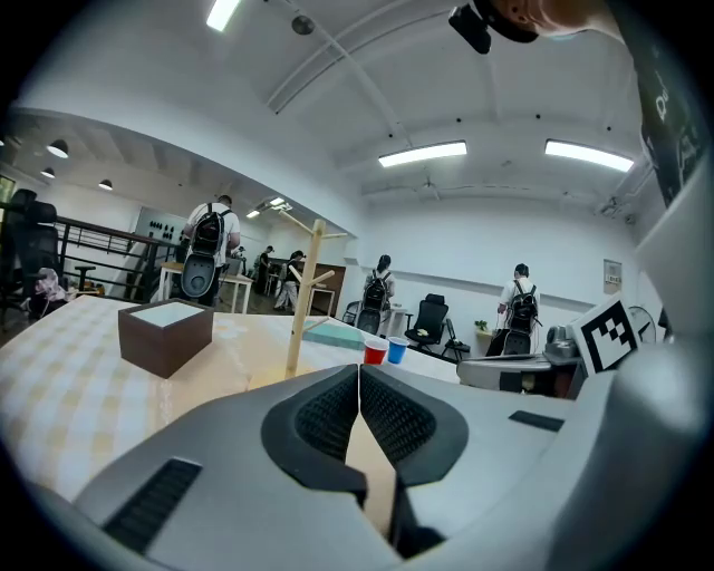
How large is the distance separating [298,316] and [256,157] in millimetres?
3114

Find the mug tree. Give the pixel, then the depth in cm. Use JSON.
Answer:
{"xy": [302, 303], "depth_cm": 32.3}

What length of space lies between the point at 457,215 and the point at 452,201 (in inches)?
15.52

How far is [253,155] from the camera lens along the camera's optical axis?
204.5 cm

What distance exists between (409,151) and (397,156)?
0.223 meters

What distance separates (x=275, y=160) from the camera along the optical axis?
232.4 centimetres

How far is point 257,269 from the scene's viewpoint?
17.191 feet

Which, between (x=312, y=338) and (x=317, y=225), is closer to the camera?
(x=317, y=225)

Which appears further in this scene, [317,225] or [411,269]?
[411,269]

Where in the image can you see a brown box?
(165, 336)

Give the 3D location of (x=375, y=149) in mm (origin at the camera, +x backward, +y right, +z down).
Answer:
(-2822, 364, -2671)

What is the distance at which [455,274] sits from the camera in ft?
10.318

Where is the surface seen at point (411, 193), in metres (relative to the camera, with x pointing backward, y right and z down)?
(-3.548, 1.252, -2.116)

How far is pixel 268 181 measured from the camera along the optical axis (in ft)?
7.767

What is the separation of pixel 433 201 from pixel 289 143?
3256 millimetres

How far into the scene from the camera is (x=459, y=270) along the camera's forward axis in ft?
10.225

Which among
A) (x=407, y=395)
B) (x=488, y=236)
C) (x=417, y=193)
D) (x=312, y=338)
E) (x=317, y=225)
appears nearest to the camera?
(x=407, y=395)

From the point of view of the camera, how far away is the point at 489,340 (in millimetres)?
2703

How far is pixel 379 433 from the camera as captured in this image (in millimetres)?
80
